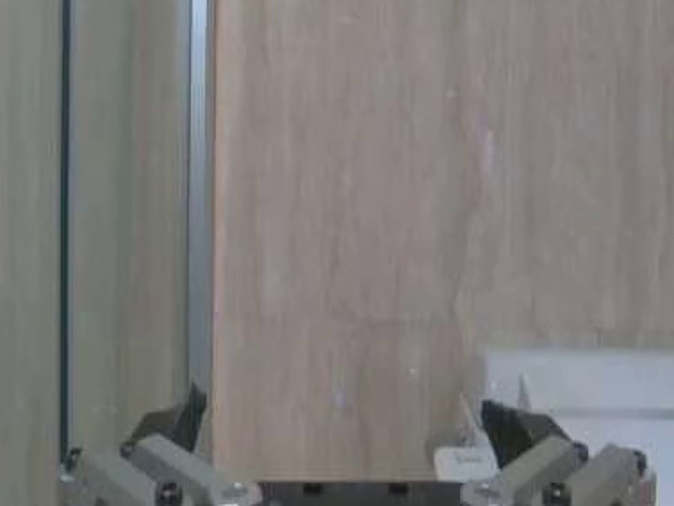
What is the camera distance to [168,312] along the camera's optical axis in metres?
0.78

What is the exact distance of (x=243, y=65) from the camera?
0.85m

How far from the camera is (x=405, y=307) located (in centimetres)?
85.6

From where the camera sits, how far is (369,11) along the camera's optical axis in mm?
846

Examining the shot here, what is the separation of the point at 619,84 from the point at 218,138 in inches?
23.11

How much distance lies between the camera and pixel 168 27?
0.81m

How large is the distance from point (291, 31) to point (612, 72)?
468 mm

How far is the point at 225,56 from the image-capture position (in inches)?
33.54

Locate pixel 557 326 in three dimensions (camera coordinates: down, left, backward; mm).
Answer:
(82, -321, -870)

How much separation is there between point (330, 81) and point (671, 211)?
516mm

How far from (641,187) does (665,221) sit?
0.172 ft

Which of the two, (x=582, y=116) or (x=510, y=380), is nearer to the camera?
(x=510, y=380)

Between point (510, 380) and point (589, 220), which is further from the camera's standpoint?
point (589, 220)

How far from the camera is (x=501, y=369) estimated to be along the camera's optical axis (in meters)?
0.71

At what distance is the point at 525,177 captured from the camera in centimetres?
85.8

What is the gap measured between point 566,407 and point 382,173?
379 millimetres

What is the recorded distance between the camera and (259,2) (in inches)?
33.32

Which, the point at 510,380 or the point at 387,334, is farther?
the point at 387,334

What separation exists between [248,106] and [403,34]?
0.24 meters

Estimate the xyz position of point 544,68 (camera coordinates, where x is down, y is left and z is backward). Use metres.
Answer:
(-0.201, -0.298, -0.848)

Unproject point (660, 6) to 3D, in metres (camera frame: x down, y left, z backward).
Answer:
(-0.264, -0.458, -0.832)
